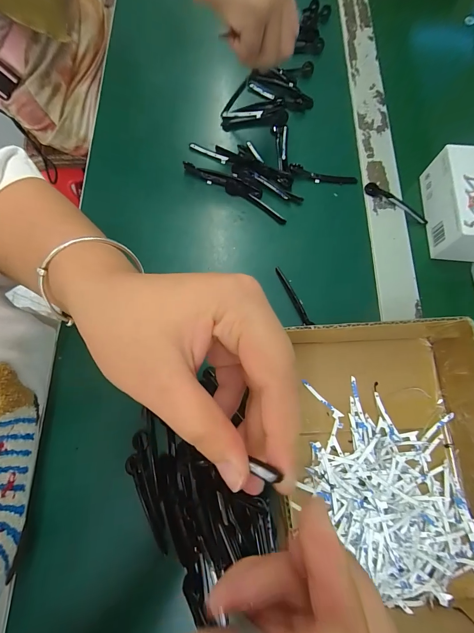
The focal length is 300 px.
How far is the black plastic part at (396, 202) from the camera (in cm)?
31.6
